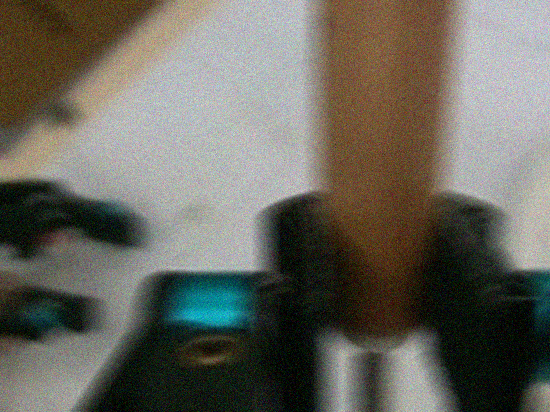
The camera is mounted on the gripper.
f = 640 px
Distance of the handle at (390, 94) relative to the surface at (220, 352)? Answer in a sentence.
My estimate is 3.8 centimeters.
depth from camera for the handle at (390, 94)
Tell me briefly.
Depth: 8.0 centimeters.
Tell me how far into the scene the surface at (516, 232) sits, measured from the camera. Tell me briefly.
Close to 27.7 centimeters.
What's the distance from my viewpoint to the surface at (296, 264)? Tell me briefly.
Looks like 7.9 centimeters.
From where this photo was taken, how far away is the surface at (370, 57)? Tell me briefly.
7.9 centimeters, roughly.
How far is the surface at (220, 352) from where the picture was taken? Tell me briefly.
6.9 centimeters from the camera.
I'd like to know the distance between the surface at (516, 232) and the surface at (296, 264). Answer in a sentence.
My estimate is 22.4 centimeters.
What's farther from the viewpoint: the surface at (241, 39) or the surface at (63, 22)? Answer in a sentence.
It would be the surface at (63, 22).
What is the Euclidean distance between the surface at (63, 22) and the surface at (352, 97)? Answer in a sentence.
I get 199.7 centimeters.
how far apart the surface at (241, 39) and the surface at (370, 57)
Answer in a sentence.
It's about 42.7 centimeters.
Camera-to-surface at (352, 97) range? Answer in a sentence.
The surface at (352, 97) sits about 8.2 centimeters away.
